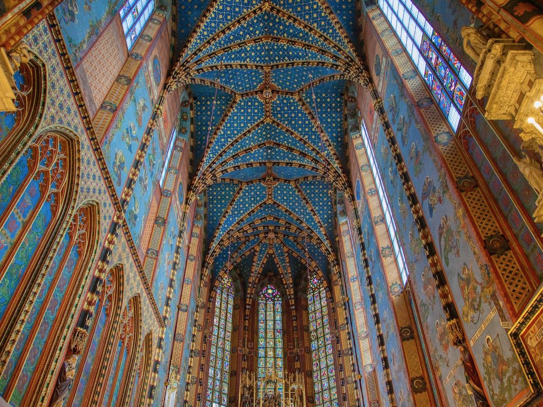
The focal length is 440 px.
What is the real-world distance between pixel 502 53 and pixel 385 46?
24.4 feet

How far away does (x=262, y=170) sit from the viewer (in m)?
21.9

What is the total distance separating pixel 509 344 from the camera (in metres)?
6.63

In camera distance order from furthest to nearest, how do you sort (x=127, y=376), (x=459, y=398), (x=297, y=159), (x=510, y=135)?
1. (x=297, y=159)
2. (x=127, y=376)
3. (x=459, y=398)
4. (x=510, y=135)

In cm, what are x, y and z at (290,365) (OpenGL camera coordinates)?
(97, -842, -2292)

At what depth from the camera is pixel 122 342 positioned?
470 inches

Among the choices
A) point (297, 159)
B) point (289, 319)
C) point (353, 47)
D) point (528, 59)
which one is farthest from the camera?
point (289, 319)

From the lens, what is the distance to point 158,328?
1494 cm

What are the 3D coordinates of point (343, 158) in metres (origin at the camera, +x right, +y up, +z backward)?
(3.19, 2.01, -19.65)

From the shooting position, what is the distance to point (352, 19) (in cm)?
1586

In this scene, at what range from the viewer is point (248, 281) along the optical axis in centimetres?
2618

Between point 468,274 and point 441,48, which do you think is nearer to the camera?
point 468,274

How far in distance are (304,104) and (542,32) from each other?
14009mm

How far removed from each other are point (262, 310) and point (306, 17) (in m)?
16.2

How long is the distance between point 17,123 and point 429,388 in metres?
10.8

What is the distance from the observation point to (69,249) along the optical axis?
8928 mm

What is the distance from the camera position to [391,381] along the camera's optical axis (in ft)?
44.6

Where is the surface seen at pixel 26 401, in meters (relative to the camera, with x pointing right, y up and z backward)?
(-4.13, -3.34, -7.38)

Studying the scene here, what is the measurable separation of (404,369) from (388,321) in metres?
2.04

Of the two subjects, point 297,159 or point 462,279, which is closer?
point 462,279

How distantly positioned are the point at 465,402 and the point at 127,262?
338 inches

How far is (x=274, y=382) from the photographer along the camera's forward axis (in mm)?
17377
